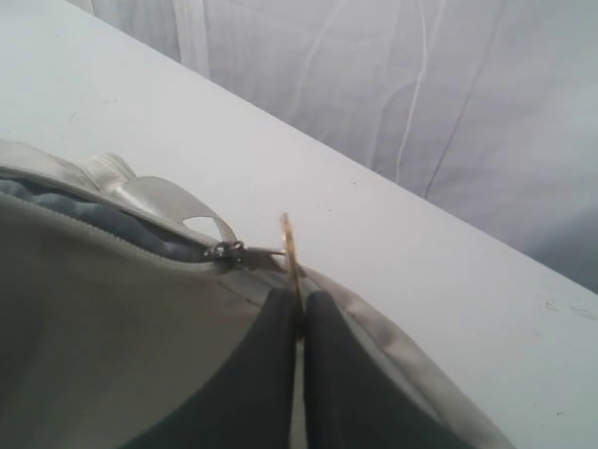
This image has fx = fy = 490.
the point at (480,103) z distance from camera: 0.446 meters.
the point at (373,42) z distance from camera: 0.471 meters.
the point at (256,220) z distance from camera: 0.453 meters.
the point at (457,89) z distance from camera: 0.451 meters.
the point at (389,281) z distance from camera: 0.414 meters.
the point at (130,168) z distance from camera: 0.488 meters.
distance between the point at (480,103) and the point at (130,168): 0.342 meters.
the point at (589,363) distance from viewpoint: 0.381 meters.
